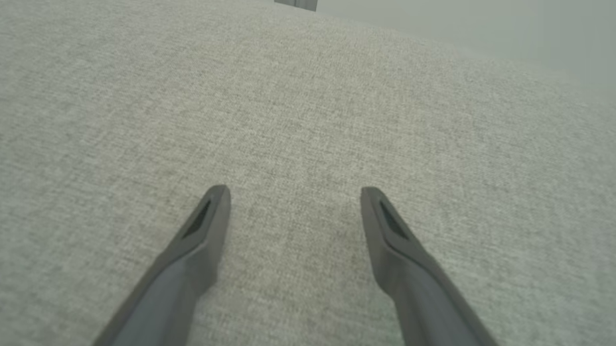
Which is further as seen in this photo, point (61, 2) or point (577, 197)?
point (61, 2)

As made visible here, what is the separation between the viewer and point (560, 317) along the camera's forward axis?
0.336ft

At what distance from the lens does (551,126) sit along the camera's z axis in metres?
0.183

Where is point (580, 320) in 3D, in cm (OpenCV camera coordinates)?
(8.2, 4.5, 10.3)

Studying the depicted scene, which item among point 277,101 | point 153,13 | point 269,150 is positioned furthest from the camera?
point 153,13

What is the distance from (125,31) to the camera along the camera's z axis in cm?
17.8

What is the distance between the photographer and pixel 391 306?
95 millimetres

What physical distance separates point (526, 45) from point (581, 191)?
0.488m

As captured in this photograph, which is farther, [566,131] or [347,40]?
[347,40]

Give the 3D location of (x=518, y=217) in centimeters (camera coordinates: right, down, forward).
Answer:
(7.9, 1.7, 12.8)

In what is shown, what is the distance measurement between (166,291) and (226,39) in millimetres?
161

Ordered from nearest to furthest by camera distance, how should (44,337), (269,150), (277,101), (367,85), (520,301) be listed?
(44,337) → (520,301) → (269,150) → (277,101) → (367,85)

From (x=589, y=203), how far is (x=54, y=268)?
0.196 meters

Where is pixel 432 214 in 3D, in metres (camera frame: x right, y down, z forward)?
(0.044, 0.015, 0.121)

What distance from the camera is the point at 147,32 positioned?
0.180 meters

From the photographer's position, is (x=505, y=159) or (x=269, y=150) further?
(x=505, y=159)

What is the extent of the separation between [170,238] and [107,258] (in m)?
0.018

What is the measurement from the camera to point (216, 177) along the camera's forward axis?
4.51 inches

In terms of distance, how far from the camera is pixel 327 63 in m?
0.188

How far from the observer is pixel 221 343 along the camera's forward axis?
81 mm

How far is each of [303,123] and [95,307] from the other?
3.93 inches

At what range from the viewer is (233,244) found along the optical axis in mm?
99

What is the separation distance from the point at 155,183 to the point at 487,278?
0.368ft
